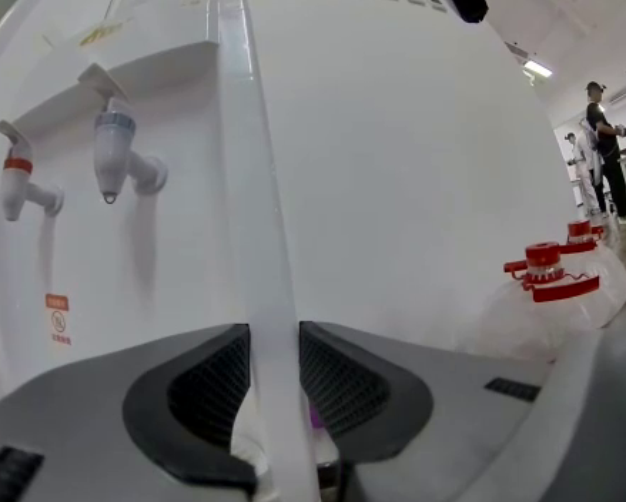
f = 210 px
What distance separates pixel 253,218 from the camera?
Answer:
110 mm
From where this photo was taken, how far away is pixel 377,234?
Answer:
163 mm
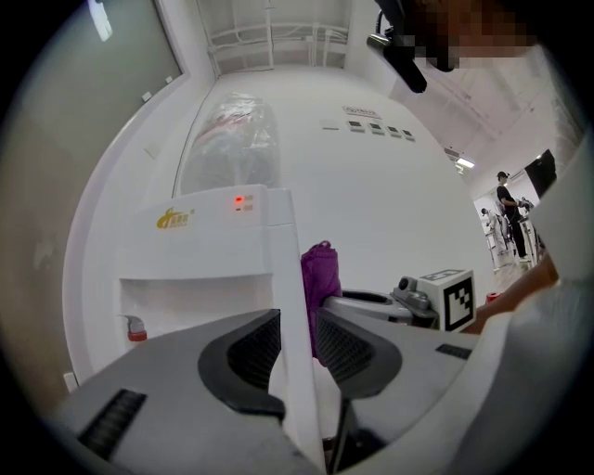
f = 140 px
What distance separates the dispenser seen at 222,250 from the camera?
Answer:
131 mm
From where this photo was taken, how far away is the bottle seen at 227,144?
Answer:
220 mm
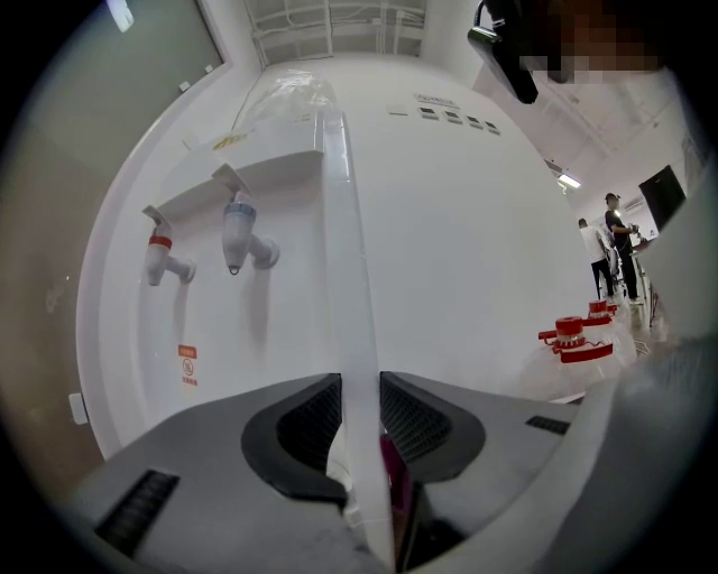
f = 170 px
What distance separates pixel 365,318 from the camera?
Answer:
112 mm
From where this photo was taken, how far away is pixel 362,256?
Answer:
119 mm
